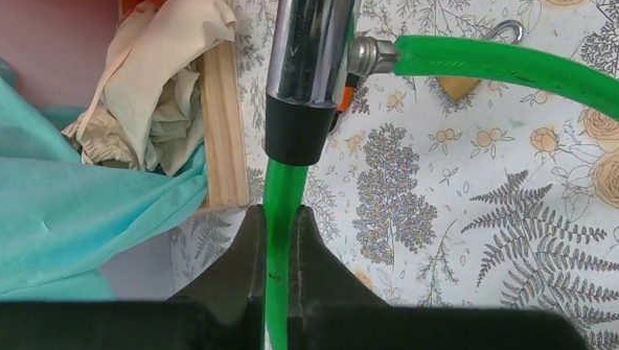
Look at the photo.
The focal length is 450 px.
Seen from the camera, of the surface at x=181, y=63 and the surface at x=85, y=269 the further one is the surface at x=181, y=63.
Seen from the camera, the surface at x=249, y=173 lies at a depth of 564 mm.
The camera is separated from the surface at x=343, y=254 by 457 mm.
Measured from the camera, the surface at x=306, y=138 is 125 mm away.
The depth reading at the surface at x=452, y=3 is 383 mm.
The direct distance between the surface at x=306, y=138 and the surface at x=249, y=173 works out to 445 mm.
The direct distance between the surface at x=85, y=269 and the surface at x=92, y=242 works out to 47 mm.
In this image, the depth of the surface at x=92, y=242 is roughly 433 mm.
